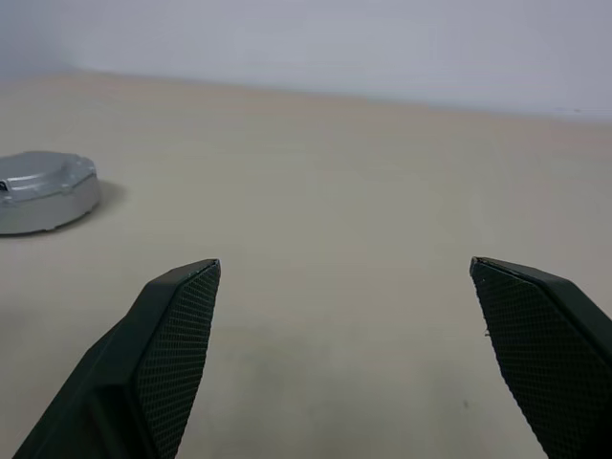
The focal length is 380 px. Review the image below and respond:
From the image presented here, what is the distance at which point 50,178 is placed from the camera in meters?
0.274

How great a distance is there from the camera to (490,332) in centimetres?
9.4

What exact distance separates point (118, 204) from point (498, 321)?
292 millimetres

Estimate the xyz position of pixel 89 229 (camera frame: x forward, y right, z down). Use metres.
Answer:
(0.271, -0.152, 0.001)

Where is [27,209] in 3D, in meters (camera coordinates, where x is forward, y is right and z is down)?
(0.258, -0.187, -0.013)

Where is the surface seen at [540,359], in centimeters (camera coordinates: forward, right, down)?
(7.3, 4.7, 2.5)

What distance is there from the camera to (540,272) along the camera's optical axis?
82 millimetres

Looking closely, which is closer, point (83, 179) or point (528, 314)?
point (528, 314)

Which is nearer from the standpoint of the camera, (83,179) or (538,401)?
(538,401)

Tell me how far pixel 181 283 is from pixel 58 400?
2.9cm

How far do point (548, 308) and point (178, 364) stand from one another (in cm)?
7.1

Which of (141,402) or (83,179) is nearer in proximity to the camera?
(141,402)

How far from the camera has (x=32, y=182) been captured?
266mm

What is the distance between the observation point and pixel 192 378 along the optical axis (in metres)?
0.080

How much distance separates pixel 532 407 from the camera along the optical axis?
7.7 cm

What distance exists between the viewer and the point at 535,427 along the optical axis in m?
0.075

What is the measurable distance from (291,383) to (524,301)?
81 millimetres

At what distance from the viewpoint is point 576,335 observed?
2.53 inches

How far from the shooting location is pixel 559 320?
0.224 feet

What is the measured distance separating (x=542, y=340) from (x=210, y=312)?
7.4cm
